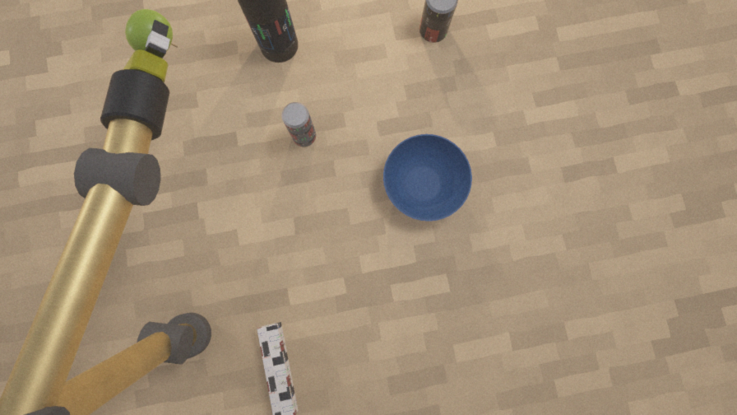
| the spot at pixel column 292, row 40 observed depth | 95 cm |
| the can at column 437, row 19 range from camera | 92 cm |
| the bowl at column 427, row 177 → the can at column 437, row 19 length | 33 cm |
